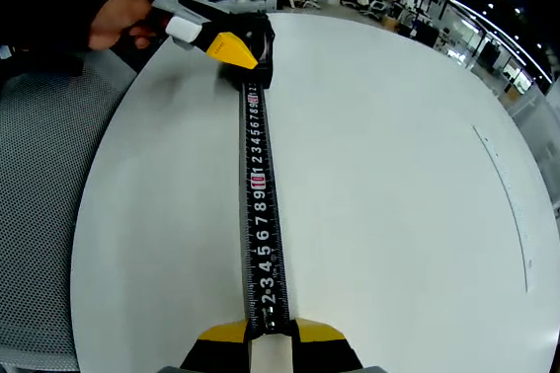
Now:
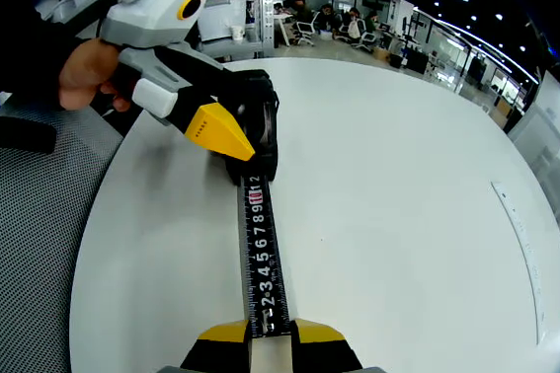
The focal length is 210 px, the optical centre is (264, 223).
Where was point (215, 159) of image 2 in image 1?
[221, 80]
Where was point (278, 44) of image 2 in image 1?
[282, 6]
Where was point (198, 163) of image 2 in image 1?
[206, 84]
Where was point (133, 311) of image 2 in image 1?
[144, 185]
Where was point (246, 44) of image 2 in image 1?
[249, 3]
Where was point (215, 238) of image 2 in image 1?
[219, 126]
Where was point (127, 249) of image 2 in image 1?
[144, 143]
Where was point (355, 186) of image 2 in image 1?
[335, 100]
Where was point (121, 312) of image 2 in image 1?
[133, 189]
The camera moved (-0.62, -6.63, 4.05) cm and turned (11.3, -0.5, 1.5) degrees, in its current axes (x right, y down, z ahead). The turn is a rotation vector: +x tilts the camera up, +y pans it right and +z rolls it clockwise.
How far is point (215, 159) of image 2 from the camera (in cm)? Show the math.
Match in image 1: (221, 80)
Lens distortion: too large to triangulate
Estimated depth: about 20.5 cm
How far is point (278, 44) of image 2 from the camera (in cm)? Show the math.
Match in image 1: (282, 6)
Lens distortion: too large to triangulate
Estimated depth: about 274.7 cm
